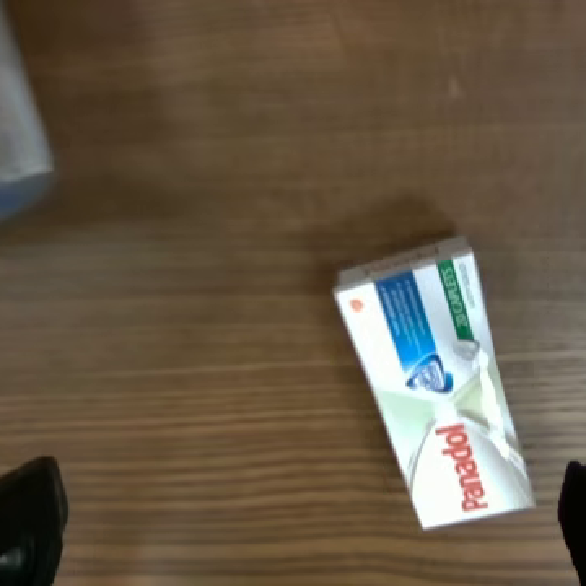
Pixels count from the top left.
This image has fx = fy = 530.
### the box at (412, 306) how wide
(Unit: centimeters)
4.8

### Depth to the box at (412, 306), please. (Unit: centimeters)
19.0

